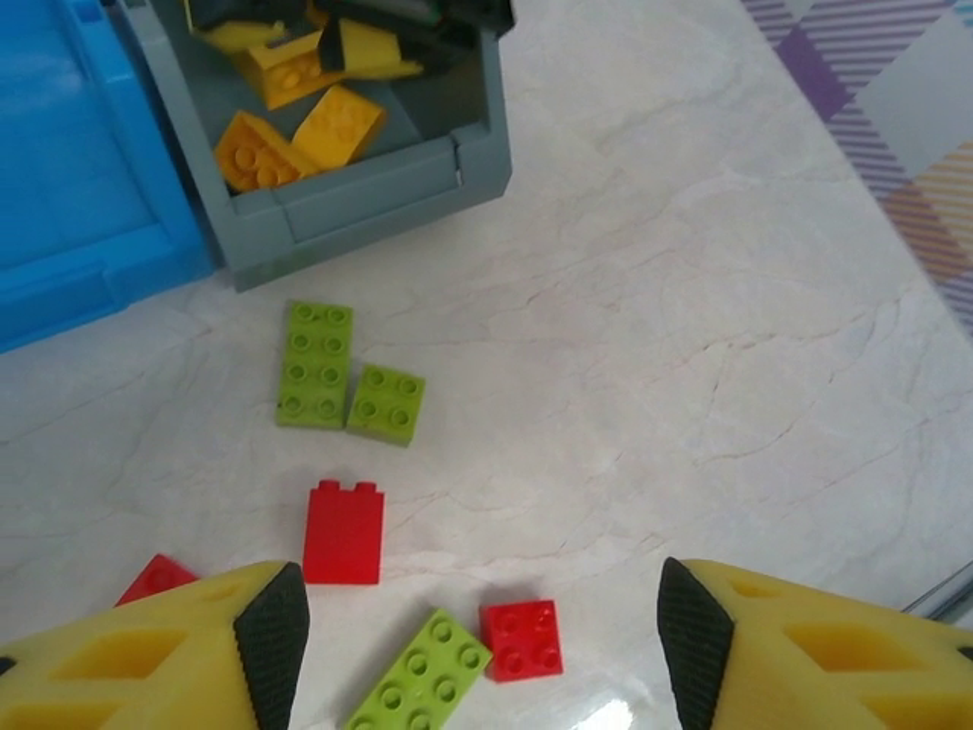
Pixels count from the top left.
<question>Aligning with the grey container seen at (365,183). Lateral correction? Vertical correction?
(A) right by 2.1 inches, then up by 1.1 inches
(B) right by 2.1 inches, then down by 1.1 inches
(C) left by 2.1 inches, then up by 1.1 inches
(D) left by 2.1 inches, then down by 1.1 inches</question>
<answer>(C) left by 2.1 inches, then up by 1.1 inches</answer>
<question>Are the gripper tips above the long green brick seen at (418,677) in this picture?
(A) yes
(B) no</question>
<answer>(A) yes</answer>
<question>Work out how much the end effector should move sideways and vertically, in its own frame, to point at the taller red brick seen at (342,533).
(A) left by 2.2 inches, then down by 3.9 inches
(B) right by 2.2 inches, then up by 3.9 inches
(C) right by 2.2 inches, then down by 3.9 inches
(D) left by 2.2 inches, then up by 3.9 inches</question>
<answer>(A) left by 2.2 inches, then down by 3.9 inches</answer>
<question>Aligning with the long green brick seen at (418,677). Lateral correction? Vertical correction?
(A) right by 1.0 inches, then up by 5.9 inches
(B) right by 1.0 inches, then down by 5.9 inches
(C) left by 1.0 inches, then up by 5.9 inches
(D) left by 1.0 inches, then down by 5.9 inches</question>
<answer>(D) left by 1.0 inches, then down by 5.9 inches</answer>
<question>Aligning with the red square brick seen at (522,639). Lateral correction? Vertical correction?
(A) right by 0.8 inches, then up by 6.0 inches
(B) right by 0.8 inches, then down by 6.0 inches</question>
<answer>(B) right by 0.8 inches, then down by 6.0 inches</answer>
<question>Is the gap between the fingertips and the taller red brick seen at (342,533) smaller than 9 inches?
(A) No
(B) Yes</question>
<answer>(B) Yes</answer>
